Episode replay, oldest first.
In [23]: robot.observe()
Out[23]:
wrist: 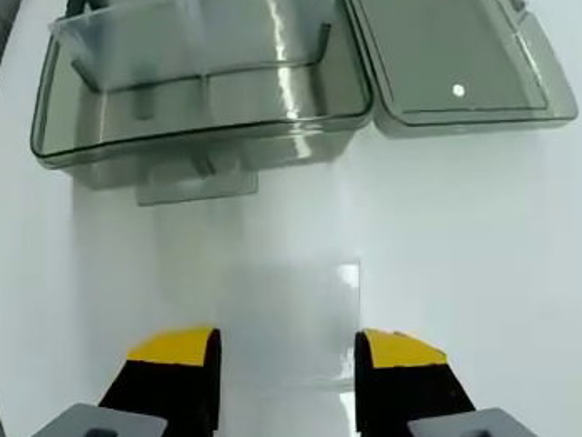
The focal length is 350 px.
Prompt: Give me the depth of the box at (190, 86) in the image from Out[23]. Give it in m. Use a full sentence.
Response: The box at (190, 86) in the image from Out[23] is at a depth of 0.150m.

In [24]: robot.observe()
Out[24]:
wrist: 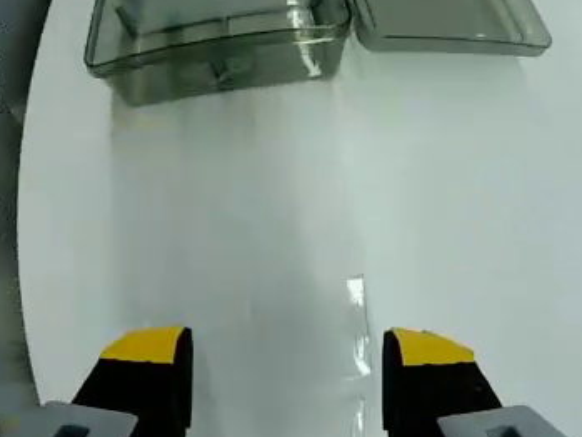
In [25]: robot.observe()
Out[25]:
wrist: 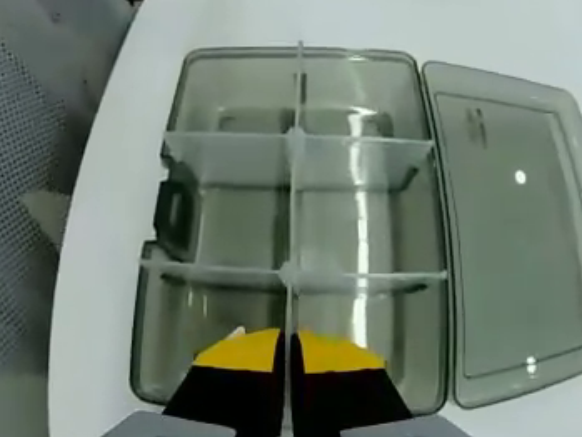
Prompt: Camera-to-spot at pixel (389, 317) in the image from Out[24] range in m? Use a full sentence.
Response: The camera is separated from the spot at pixel (389, 317) in the image from Out[24] by 0.152m.

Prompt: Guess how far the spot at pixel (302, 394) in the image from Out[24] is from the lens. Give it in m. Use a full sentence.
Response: The image puts the spot at pixel (302, 394) in the image from Out[24] at a depth of 0.148m.

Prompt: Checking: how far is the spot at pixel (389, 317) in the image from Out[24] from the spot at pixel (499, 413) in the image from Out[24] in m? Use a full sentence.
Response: Measured point to point, the spot at pixel (389, 317) in the image from Out[24] and the spot at pixel (499, 413) in the image from Out[24] are 0.097m apart.

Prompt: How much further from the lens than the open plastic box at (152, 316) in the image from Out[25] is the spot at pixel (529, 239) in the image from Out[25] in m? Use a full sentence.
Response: The depth of the spot at pixel (529, 239) in the image from Out[25] minus the depth of the open plastic box at (152, 316) in the image from Out[25] comes out to 0.021m.

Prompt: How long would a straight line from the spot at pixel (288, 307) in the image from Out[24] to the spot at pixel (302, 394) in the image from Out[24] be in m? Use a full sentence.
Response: Taking depth into account, the spot at pixel (288, 307) in the image from Out[24] and the spot at pixel (302, 394) in the image from Out[24] are 0.042m apart.

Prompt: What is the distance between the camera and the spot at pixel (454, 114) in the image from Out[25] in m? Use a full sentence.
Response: The z-distance from the camera to the spot at pixel (454, 114) in the image from Out[25] is 0.164m.

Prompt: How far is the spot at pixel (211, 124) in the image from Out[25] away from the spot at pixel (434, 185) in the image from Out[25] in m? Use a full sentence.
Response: As the crow flies, the spot at pixel (211, 124) in the image from Out[25] to the spot at pixel (434, 185) in the image from Out[25] is 0.124m.

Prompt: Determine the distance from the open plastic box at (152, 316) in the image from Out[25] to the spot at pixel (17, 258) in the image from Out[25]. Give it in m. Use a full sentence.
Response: The distance from the open plastic box at (152, 316) in the image from Out[25] to the spot at pixel (17, 258) in the image from Out[25] is 0.120m.

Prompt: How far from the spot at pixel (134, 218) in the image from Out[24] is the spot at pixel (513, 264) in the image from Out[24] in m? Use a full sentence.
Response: A straight line from the spot at pixel (513, 264) in the image from Out[24] to the spot at pixel (134, 218) in the image from Out[24] would be 0.190m long.

